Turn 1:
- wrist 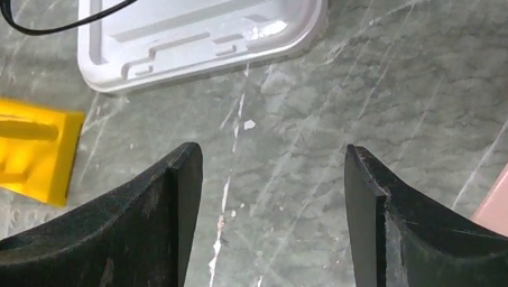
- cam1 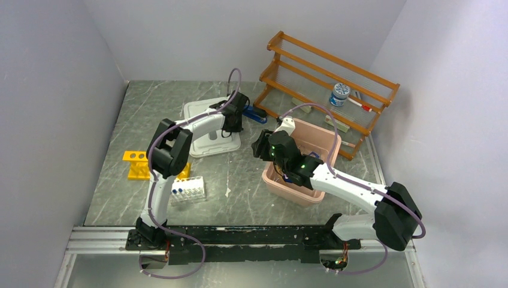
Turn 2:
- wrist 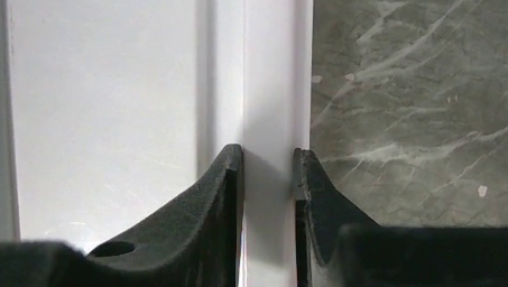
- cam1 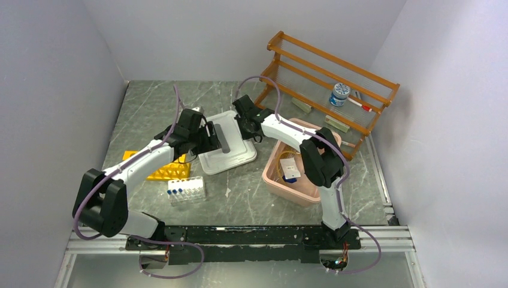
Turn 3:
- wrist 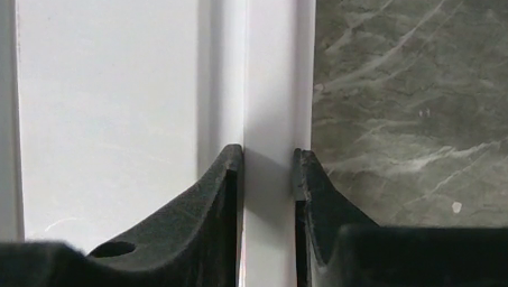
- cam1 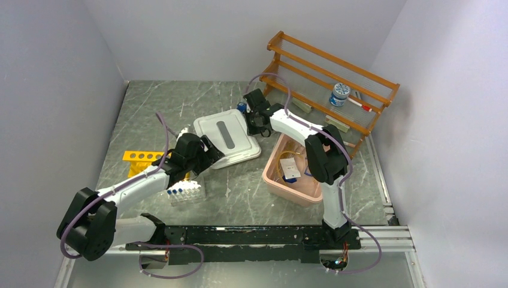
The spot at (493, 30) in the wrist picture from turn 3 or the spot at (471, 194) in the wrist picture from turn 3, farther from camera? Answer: the spot at (471, 194) in the wrist picture from turn 3
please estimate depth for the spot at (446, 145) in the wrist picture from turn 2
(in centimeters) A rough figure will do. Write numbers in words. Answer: nineteen centimetres
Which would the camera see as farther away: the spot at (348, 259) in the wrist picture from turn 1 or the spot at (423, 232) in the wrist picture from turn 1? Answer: the spot at (348, 259) in the wrist picture from turn 1
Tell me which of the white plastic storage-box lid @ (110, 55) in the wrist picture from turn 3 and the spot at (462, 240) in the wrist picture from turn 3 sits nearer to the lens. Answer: the spot at (462, 240) in the wrist picture from turn 3
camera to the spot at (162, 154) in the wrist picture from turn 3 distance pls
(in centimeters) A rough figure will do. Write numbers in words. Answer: twenty centimetres
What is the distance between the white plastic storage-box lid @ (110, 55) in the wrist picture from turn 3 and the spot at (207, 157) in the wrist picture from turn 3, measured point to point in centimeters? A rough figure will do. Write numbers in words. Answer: five centimetres
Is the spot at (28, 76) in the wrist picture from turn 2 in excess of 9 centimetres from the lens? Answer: yes
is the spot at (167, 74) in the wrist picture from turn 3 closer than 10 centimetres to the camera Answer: no
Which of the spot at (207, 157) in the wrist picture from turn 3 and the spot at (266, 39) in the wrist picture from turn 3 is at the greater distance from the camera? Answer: the spot at (207, 157) in the wrist picture from turn 3
